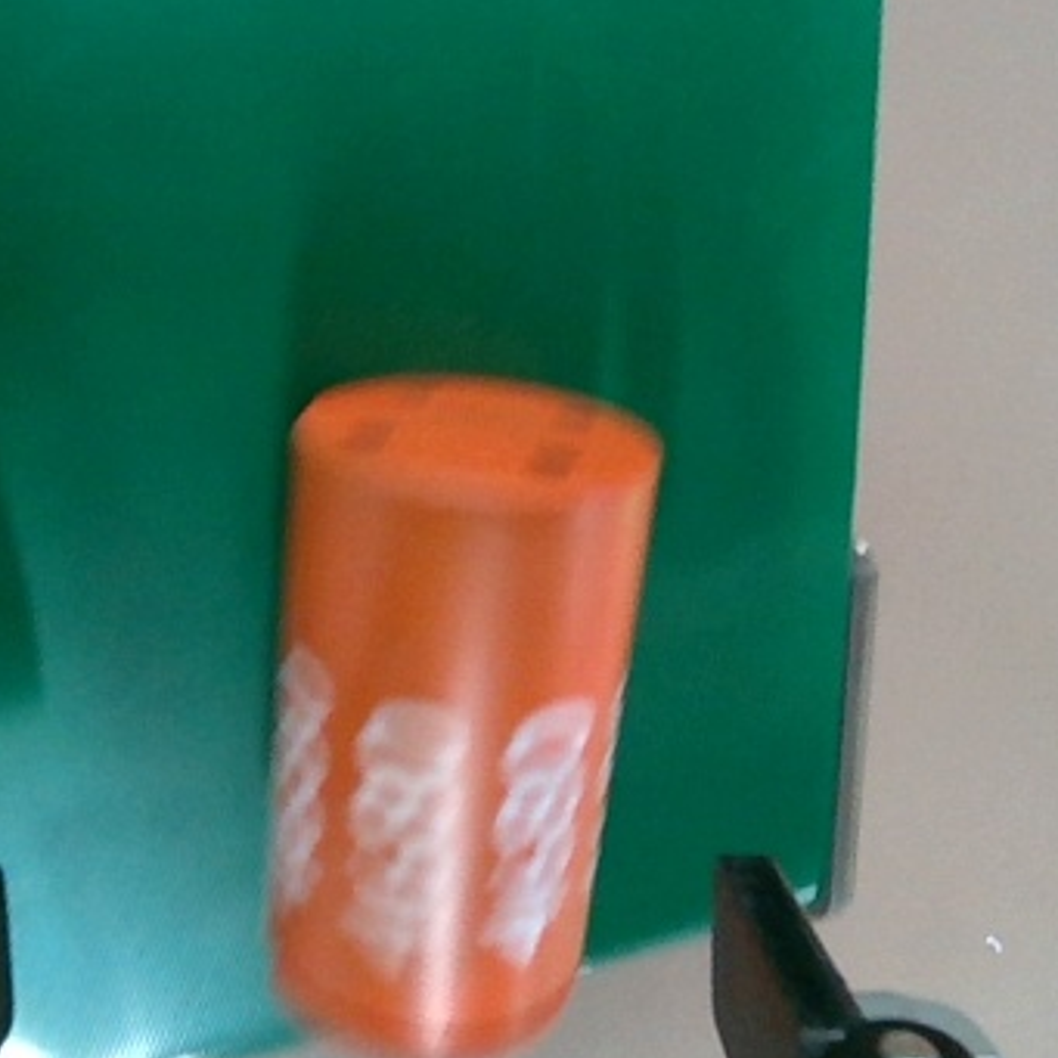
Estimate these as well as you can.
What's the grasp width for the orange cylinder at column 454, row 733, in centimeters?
4.3 centimeters.
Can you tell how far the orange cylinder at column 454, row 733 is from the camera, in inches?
5.6 inches.
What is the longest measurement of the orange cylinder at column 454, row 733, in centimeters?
9.0 centimeters.
